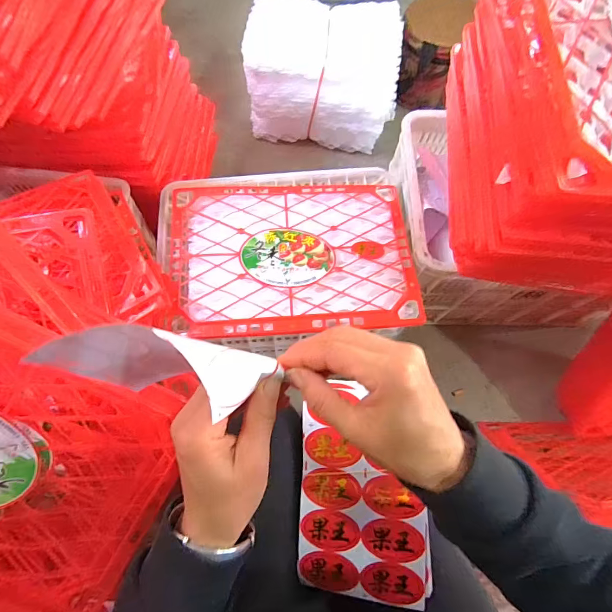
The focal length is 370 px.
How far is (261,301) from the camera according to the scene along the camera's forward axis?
608 millimetres

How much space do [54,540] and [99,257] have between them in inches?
14.56

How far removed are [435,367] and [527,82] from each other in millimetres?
608

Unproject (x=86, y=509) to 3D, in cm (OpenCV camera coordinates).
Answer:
(-26.7, 24.8, 42.0)

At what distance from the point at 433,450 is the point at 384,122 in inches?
38.51

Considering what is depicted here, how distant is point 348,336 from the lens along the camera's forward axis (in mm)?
239

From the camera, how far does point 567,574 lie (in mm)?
237

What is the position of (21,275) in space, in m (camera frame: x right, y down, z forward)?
(-0.353, -0.038, 0.430)

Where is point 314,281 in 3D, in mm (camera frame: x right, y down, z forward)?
(12, -40, 615)

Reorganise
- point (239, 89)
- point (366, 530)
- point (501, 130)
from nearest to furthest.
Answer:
point (366, 530) < point (501, 130) < point (239, 89)

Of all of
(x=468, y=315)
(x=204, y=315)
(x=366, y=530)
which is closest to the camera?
(x=366, y=530)

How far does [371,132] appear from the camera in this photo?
1037 mm

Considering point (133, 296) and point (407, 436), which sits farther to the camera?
point (133, 296)

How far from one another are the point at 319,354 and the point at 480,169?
43.7 cm

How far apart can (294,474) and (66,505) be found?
28.5 cm

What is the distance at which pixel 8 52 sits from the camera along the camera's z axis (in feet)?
1.575

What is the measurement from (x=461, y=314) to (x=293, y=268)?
18.65 inches

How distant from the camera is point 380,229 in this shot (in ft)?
2.169

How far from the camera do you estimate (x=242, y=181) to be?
744 millimetres

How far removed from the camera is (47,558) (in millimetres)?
408

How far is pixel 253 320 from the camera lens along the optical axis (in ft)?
1.969

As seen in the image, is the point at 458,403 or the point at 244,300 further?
the point at 458,403
